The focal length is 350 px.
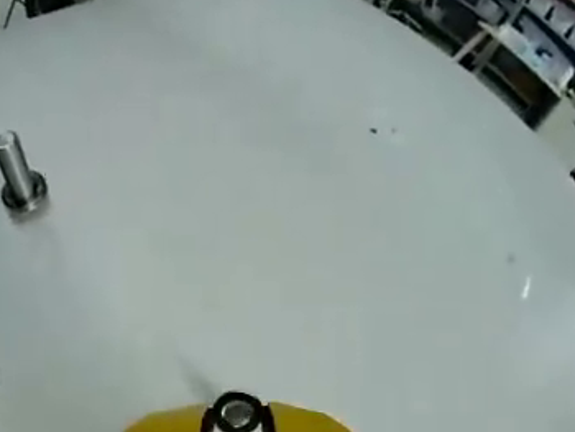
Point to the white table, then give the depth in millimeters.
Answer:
(334,189), 307 millimeters

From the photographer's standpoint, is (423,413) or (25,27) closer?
(423,413)

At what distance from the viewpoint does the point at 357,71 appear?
48.3 centimetres

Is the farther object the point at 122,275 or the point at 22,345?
the point at 122,275

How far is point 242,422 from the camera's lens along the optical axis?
0.105 meters

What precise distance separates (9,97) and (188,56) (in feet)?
0.697

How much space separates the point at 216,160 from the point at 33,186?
0.484 ft

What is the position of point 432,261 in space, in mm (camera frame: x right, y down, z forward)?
(135, 39, 299)

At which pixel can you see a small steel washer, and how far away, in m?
[237, 414], 0.107 m

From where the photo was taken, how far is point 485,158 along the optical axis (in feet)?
1.551

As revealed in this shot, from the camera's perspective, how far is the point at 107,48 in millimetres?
352

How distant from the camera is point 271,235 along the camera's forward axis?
25.6cm

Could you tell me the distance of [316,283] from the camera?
0.244m

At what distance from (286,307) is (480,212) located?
28.9 centimetres

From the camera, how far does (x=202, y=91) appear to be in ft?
1.114

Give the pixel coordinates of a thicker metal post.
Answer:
[17,173]

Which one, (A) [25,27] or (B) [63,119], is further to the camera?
(A) [25,27]

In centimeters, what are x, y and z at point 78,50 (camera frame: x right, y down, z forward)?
(-24.4, -21.5, 33.7)

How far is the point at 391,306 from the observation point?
25.4 cm

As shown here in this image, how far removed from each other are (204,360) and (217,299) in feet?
0.134
